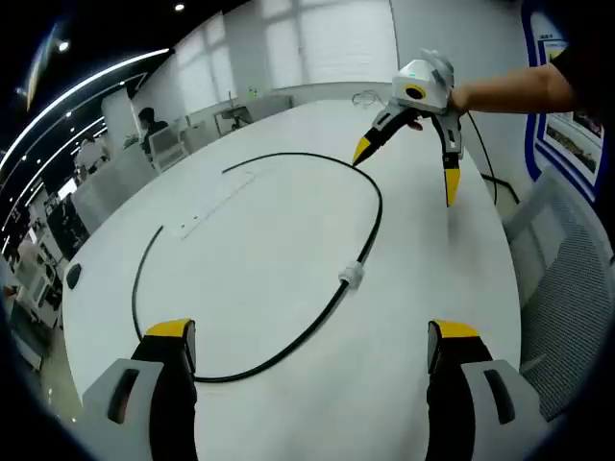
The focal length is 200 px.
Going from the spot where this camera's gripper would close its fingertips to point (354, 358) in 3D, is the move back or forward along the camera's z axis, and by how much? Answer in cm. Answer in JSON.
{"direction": "forward", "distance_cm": 5.9}

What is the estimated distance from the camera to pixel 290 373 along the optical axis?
170mm

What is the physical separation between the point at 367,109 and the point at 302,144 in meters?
0.80

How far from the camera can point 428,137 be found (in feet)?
2.10

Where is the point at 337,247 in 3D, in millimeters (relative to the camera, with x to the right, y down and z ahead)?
(38, 21, 291)

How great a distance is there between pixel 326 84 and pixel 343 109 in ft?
4.40

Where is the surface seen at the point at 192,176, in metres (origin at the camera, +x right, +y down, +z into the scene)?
(-0.417, -0.199, 0.611)

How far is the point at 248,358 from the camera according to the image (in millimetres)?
184

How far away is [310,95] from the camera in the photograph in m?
2.22

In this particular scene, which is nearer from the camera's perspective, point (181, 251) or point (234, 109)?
point (181, 251)

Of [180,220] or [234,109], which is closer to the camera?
[180,220]

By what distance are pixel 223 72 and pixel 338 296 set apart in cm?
369.7

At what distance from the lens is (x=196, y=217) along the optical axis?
40.1 centimetres

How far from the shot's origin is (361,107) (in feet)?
4.03

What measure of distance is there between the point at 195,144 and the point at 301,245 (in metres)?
3.46

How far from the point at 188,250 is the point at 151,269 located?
0.10 meters

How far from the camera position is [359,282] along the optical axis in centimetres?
24.2

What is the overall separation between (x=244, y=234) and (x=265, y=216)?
55 millimetres

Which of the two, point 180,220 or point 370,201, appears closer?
point 370,201

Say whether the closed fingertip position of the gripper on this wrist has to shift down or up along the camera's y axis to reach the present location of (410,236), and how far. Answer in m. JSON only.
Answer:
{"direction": "up", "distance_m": 0.052}

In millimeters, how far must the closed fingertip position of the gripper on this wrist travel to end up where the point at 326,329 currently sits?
100

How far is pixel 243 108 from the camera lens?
2461 mm

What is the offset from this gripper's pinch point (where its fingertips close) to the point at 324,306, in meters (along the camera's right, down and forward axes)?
(0.012, 0.027, 0.109)

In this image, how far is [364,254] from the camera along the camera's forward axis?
0.27 meters

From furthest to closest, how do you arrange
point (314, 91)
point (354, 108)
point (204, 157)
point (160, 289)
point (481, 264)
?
point (314, 91), point (354, 108), point (204, 157), point (160, 289), point (481, 264)

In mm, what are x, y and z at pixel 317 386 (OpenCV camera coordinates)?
(6, 150, 157)

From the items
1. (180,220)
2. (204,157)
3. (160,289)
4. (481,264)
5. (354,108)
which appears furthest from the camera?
(354,108)
